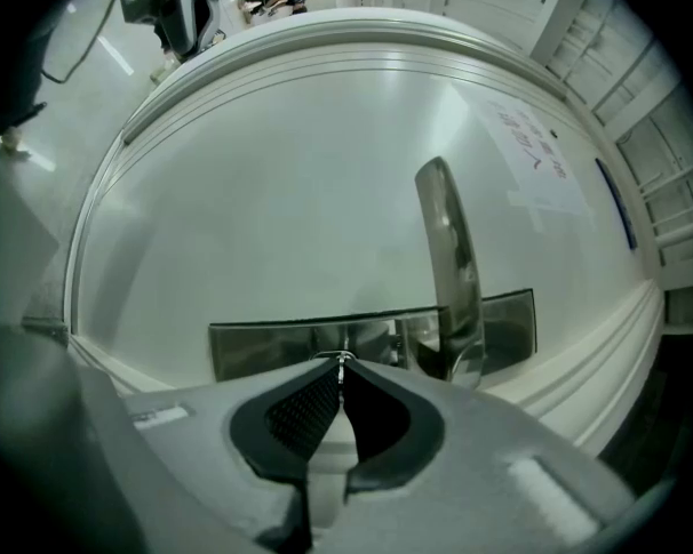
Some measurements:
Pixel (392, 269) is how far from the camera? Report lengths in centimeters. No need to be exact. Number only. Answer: 14
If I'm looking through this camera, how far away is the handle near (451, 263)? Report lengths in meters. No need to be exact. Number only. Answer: 0.08
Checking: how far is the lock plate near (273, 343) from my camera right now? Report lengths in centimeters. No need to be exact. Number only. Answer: 13
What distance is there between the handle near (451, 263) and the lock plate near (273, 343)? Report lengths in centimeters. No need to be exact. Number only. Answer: 14
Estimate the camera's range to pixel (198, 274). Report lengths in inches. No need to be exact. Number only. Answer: 6
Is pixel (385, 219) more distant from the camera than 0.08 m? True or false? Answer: True.
